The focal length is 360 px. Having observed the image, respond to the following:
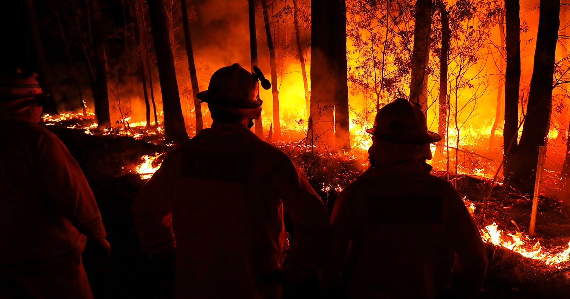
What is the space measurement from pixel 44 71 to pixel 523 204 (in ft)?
78.2

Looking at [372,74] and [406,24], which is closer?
[406,24]

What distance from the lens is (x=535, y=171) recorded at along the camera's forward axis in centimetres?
917

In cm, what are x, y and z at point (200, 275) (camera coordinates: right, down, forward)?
(-48, 72, 208)

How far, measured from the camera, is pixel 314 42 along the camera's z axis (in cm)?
1236

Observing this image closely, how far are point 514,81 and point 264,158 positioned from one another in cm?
980

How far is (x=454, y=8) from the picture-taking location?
8344 mm

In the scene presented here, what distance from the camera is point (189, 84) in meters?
32.6

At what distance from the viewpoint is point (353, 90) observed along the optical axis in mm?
15886

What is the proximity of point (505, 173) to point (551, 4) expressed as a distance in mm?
4286

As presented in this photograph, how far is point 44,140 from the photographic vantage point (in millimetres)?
2585

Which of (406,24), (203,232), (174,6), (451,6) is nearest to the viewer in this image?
(203,232)

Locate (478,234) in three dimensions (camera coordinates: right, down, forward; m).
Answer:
(1.08, 0.48, 2.01)

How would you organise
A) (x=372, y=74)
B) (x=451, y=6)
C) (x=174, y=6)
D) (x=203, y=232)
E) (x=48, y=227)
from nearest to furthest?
(x=203, y=232), (x=48, y=227), (x=451, y=6), (x=372, y=74), (x=174, y=6)

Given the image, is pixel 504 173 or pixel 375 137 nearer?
pixel 375 137

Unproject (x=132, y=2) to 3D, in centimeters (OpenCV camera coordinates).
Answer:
(-937, -904, 2216)

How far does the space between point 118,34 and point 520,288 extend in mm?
29323

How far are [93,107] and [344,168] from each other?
2907 centimetres

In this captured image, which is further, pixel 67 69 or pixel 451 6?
pixel 67 69

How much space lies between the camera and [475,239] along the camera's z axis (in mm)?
1956

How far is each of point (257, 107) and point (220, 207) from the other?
656 mm

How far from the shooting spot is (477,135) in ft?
78.7

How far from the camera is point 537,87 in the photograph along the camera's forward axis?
8.66 meters
